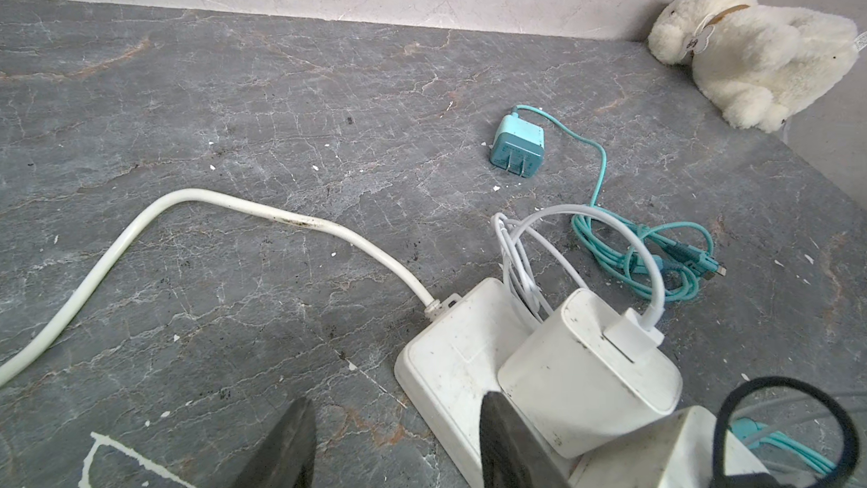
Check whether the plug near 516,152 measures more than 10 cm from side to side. no
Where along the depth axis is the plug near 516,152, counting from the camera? 30.6 cm
